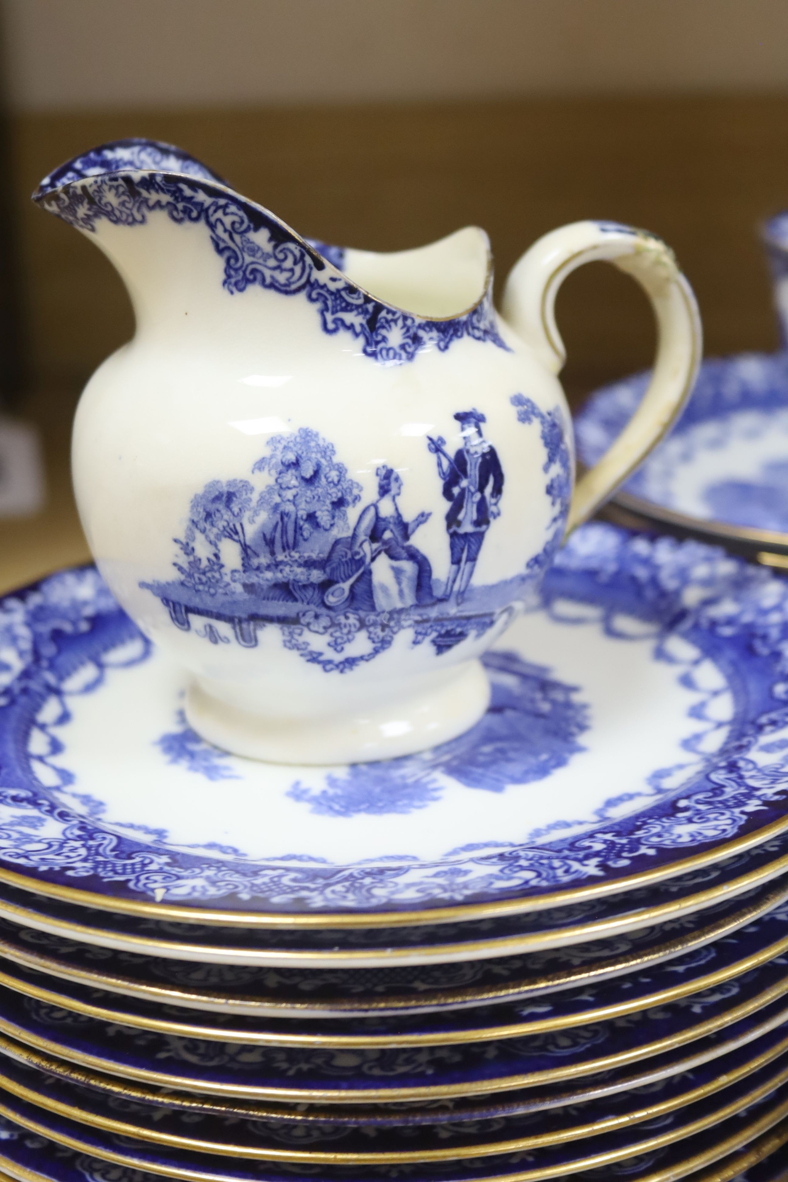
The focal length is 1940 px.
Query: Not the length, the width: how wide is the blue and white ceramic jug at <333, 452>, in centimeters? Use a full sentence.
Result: Edge to edge, the blue and white ceramic jug at <333, 452> spans 15.5 cm.
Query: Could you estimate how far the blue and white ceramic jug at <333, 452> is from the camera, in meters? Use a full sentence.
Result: The blue and white ceramic jug at <333, 452> lies at roughly 0.437 m from the camera.
